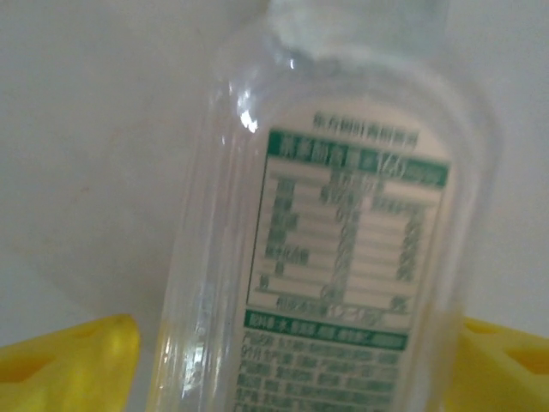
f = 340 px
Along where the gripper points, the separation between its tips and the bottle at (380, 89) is 1.8 inches.
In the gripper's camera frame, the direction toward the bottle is up.
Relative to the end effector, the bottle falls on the right.
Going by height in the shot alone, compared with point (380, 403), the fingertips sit higher.
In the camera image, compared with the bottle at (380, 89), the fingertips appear lower.
